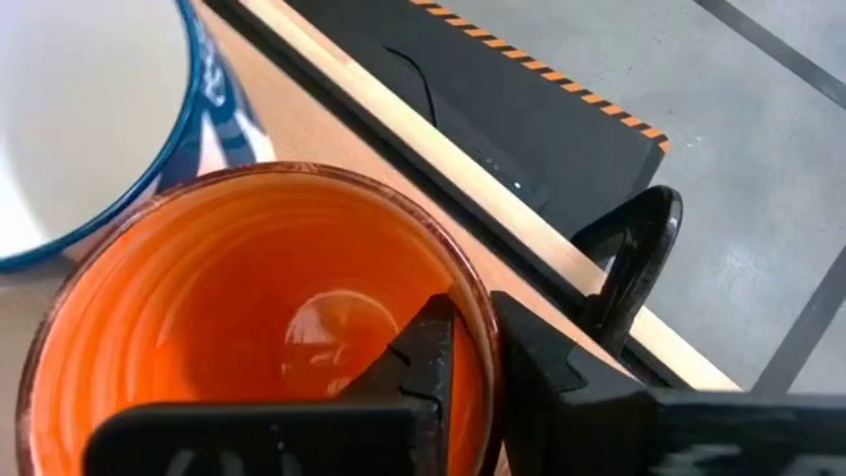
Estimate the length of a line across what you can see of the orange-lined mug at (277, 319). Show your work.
Physical size: about 9.0 cm
Edges: (46, 319), (493, 319)
Apparent size = 493 - 46 = 447 px
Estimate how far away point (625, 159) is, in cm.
105.6
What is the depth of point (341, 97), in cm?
21.9
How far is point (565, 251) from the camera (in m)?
0.224
